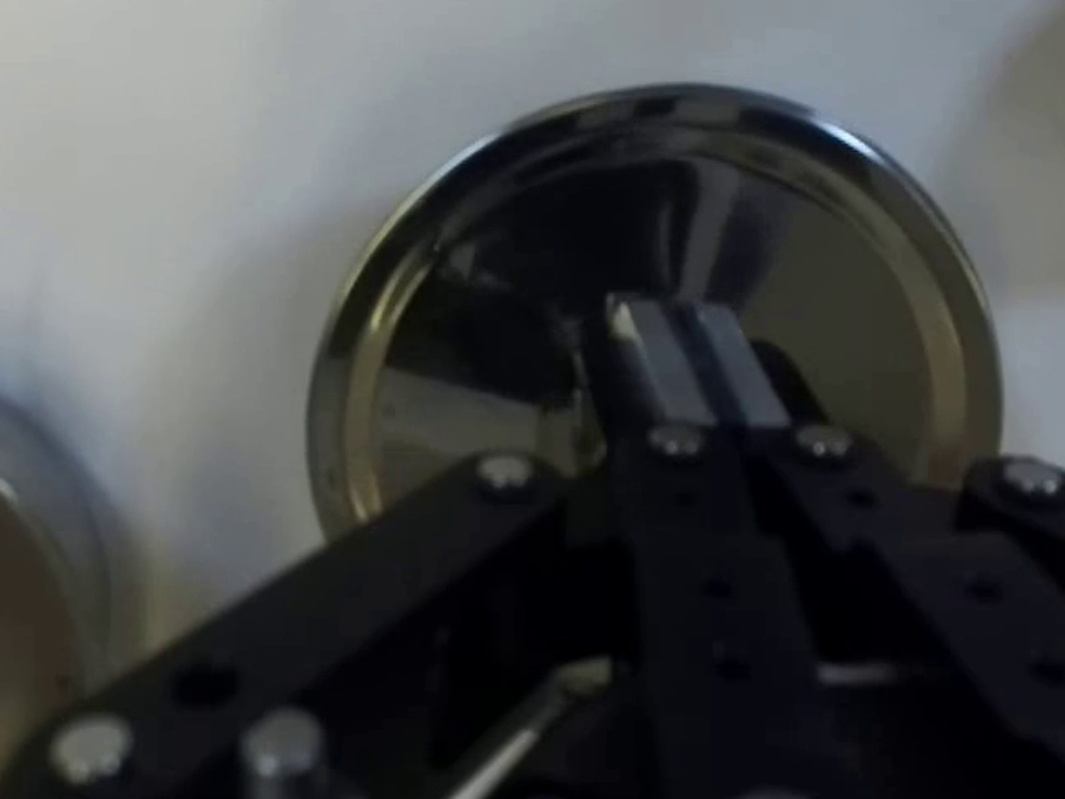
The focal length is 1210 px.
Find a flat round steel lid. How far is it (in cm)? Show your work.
Location: (852, 244)
Opposite edges: (325, 329), (973, 266)
Span in pixels = √((973 − 325)² + (329 − 266)²) = 651 px
Physical span ≈ 9.6 cm
Distance = focal length × physical span / span in pixels = 1210 × 9.6 / 651 = 17.8 cm
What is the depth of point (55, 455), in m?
0.20
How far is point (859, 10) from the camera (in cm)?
19.3
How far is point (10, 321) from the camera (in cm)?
19.3
